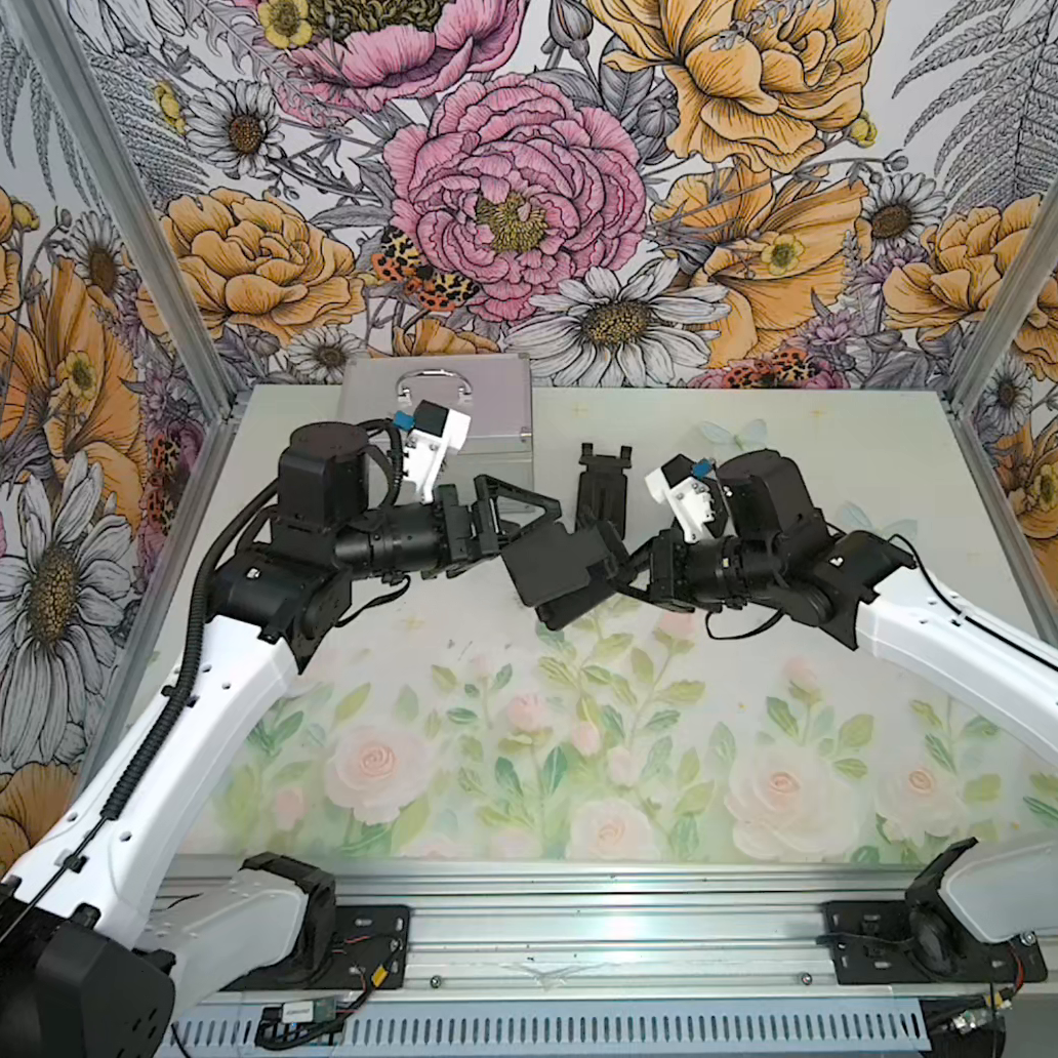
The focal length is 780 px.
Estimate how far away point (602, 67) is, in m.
0.90
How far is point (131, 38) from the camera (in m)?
0.86
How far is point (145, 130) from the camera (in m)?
0.94
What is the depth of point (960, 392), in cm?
126.2
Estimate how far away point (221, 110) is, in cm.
92.5
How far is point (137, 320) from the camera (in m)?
1.05
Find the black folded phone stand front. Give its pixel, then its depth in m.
(603, 491), 1.029 m
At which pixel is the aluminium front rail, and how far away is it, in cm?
(220, 921), 55.0 cm
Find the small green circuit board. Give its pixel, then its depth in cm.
(317, 1015), 71.5 cm
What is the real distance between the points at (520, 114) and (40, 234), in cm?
55.0
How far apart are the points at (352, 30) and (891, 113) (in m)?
0.63
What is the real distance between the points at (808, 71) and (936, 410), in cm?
59.1
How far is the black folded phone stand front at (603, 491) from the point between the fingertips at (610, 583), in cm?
25.7
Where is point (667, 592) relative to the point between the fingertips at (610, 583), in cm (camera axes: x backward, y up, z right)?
10.1, 0.8, 4.4
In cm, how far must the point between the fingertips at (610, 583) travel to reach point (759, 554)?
17.4
